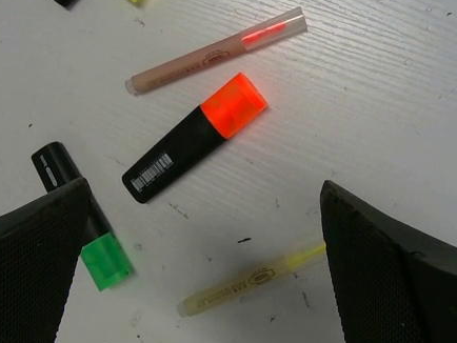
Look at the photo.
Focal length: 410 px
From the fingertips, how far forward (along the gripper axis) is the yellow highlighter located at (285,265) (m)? 0.022 m
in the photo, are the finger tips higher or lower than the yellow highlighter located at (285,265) higher
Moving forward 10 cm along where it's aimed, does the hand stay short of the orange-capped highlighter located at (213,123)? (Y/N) N
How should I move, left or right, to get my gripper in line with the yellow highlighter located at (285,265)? right
